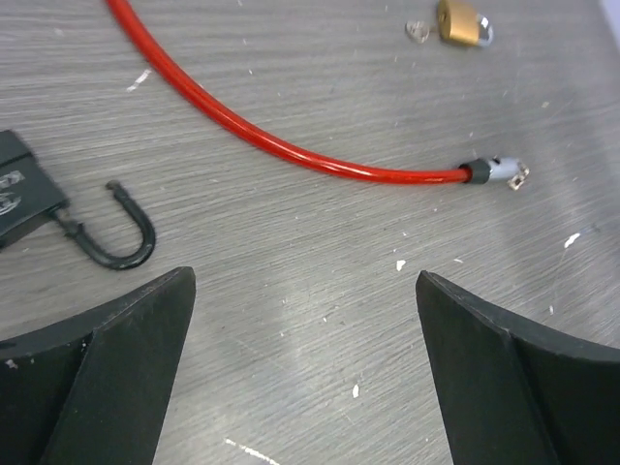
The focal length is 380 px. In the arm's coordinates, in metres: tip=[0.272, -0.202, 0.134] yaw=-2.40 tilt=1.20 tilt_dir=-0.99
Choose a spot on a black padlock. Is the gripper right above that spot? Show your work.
Black padlock: pixel (33, 201)
Where the gripper would land: (235, 304)
Offset right in the picture ≈ -0.119 m
Offset up in the picture ≈ 0.046 m
Picture right, in the arm's axes = (cos(yaw), sin(yaw)) = (cos(-2.40), sin(-2.40)) = (-0.737, -0.675)
Picture up, in the arm's axes = (-sin(yaw), cos(yaw)) = (0.675, -0.737)
Move = offset right × picture right + offset up × picture up = -0.119 × (-0.737, -0.675) + 0.046 × (0.675, -0.737) = (0.119, 0.046) m
Goal = tip + move = (0.272, -0.202) + (0.119, 0.046) = (0.391, -0.156) m
Distance to move = √(0.119² + 0.046²) = 0.128 m
Lined up (within 0.02 m)? 0.128 ≥ 0.02, so no
